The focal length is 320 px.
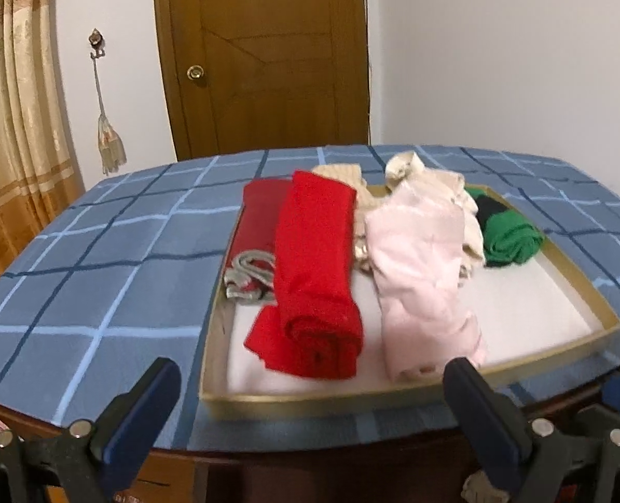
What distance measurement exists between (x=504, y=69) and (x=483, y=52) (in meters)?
0.097

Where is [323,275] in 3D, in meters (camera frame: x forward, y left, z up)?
(0.185, -0.008, -0.014)

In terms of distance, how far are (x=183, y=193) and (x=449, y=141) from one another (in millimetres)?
957

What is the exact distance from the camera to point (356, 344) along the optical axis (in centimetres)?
16.9

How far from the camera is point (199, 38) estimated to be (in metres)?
0.948

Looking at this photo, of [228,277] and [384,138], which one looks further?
[384,138]

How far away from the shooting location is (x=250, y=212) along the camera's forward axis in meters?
0.272

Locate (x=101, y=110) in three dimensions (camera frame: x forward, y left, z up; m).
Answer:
(0.927, 0.786, 0.548)

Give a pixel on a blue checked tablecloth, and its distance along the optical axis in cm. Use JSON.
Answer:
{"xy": [101, 278], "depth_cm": 27.7}

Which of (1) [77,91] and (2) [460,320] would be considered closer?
(2) [460,320]

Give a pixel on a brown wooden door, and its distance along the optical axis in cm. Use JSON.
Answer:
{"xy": [263, 36], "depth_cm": 103.1}

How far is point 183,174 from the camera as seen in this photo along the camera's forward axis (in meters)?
0.534

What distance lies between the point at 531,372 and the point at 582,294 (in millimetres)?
112

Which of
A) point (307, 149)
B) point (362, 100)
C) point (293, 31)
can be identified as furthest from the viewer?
point (362, 100)

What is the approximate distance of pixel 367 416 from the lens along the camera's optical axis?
0.502 ft

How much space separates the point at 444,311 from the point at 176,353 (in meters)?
0.177

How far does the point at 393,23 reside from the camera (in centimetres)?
105.8

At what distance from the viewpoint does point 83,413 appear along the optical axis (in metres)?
0.151

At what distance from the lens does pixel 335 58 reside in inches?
46.44

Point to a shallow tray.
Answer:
(606,325)
